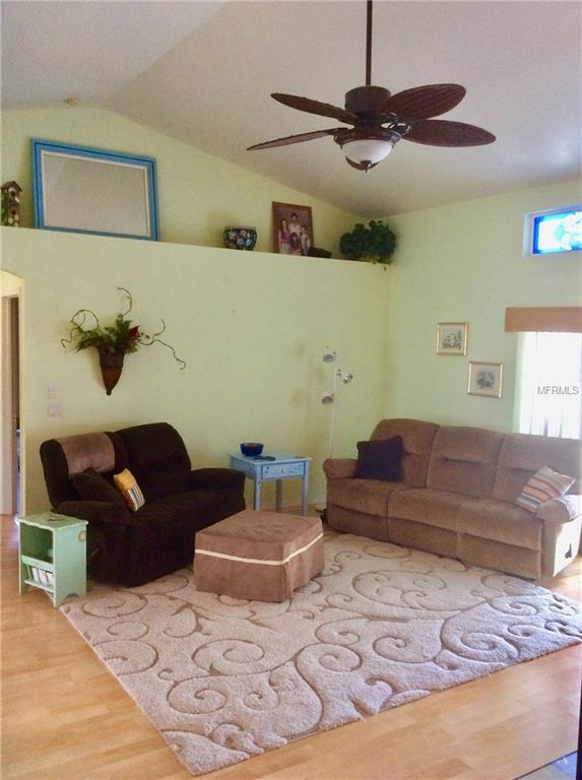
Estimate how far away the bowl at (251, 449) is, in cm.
680.4
